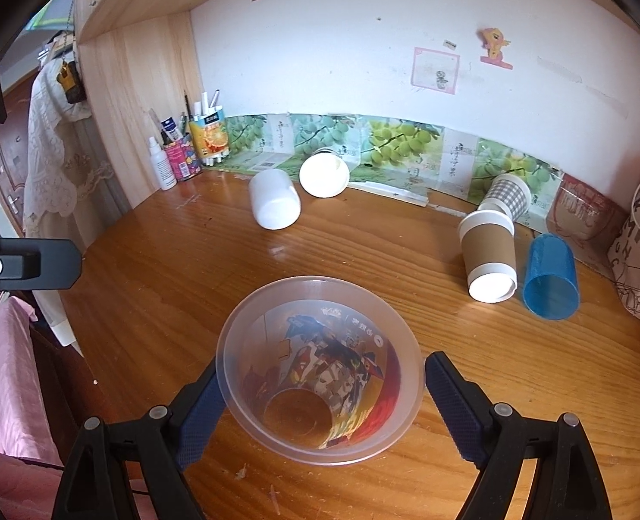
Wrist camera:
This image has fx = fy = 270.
The point at 429,308 is how far from the camera? No need to be exact. Reply in plain English.
That's 0.25 m.
Say the depth of the point at 343,72. No need to be exact. Reply in plain English.
It's 0.38 m away.
depth of the point at 293,269
No need to be exact. Reply in plain English.
Around 0.31 m.
Is distance camera to the point at 115,204 smaller than 0.23 m?
No
